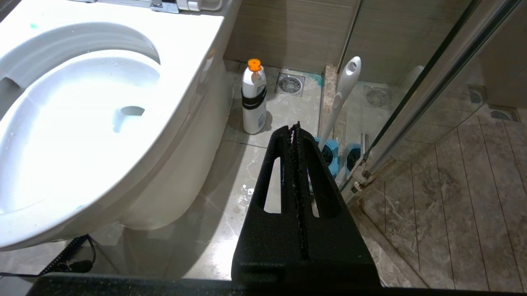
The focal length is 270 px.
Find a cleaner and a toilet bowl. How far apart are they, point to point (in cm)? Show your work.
Cleaner: at (253, 99), depth ≈ 70.9 cm
Toilet bowl: at (82, 123), depth ≈ 56.3 cm
Difference across the image ≈ 36.8 cm
Depth difference = 70.9 − 56.3 = 14.6 cm
Total distance = √(difference across the image² + depth difference²) = √(36.8² + 14.6²) = 39.6 cm
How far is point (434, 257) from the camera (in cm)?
66.0
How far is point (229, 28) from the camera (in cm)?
55.4
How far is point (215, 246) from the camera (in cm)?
68.1
